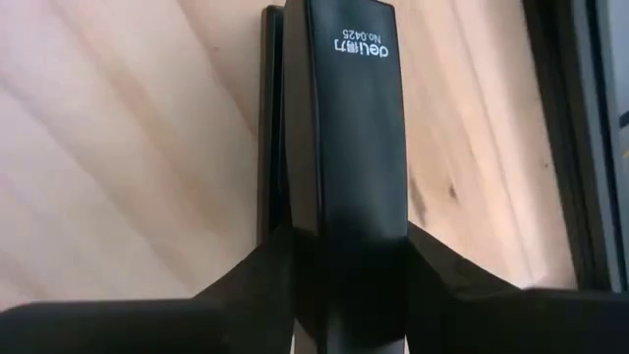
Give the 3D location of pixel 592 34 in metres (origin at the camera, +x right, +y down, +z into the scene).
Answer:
(0.140, -0.072, 0.158)

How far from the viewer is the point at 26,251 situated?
0.345 feet

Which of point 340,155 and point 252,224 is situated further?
point 252,224

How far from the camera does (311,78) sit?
78 millimetres

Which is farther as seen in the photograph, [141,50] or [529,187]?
[529,187]

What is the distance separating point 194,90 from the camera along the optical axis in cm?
11.2

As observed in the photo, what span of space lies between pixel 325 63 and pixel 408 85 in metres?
0.075

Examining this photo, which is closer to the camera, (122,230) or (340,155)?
(340,155)

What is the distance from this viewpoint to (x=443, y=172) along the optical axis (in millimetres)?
160

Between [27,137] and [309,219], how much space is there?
93mm

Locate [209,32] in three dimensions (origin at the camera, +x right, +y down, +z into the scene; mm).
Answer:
(-35, -51, 109)

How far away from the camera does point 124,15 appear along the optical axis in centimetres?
10.0

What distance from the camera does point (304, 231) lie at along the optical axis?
0.275 feet

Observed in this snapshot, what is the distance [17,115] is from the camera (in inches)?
3.80

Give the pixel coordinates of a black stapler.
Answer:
(344, 147)

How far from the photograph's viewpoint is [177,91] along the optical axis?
0.361 ft

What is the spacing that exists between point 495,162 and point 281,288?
0.487ft

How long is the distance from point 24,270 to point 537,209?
0.815ft
